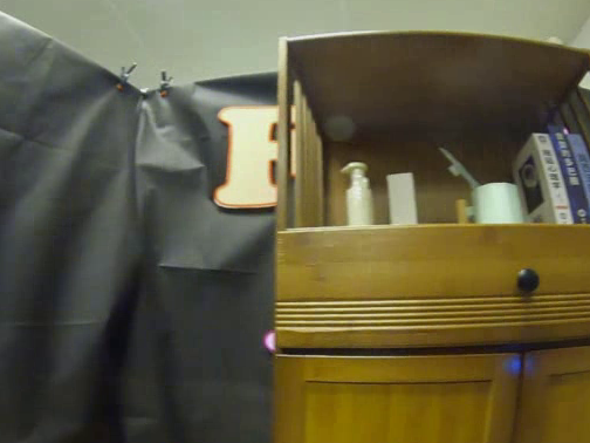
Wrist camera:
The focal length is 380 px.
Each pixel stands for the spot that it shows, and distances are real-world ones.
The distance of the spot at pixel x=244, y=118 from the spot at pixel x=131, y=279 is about 563 millimetres.
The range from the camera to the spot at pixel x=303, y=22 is 2058 millimetres.
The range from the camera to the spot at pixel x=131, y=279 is 708 millimetres.
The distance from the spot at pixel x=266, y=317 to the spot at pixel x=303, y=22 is 2114 millimetres.
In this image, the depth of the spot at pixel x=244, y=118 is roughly 984 millimetres.
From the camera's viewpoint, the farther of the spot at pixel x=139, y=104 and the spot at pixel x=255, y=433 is the spot at pixel x=139, y=104.
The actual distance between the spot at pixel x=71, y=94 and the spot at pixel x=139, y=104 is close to 286 millimetres.
